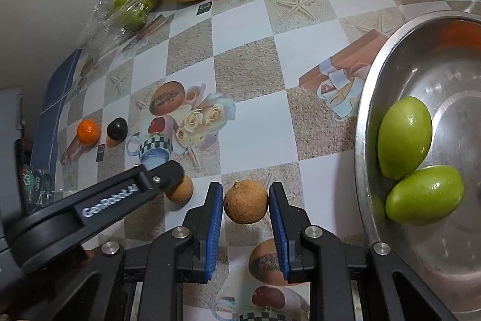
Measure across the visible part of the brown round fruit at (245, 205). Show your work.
Physical size ≈ 2.4 cm
Edges: (245, 179), (245, 224)
Size in pixels = 224 - 179 = 45 px
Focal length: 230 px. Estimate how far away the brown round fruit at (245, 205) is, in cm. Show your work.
Depth = focal length · physical size / size in pixels = 230 · 2.4 / 45 = 12.3 cm
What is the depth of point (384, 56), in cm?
12.8
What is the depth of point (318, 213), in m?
0.149
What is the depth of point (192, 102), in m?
0.226
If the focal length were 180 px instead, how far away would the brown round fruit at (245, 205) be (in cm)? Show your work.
Depth = focal length · physical size / size in pixels = 180 · 2.4 / 45 = 9.6 cm
